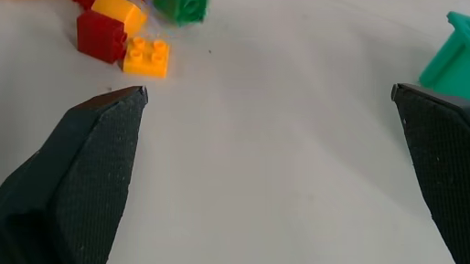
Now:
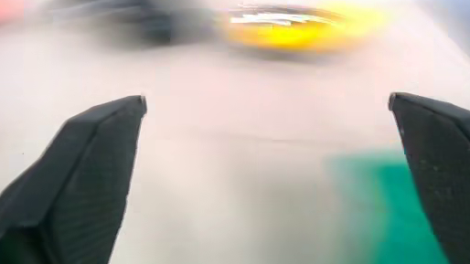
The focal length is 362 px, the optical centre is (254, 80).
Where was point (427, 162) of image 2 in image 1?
on the gripper
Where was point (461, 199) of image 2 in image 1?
on the gripper
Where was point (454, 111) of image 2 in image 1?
on the gripper
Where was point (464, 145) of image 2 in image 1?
on the gripper
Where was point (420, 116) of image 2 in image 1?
on the gripper
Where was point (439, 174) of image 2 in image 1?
on the gripper
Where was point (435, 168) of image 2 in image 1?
on the gripper
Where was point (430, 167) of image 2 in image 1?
on the gripper
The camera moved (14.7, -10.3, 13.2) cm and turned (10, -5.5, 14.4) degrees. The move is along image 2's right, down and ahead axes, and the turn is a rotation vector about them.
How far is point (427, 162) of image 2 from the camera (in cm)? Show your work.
Match in image 1: it moves with the camera, so can't triangulate
Depth by eye ≈ 8.3 cm
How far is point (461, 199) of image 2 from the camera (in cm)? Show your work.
Match in image 1: it moves with the camera, so can't triangulate
Depth by eye ≈ 7.0 cm
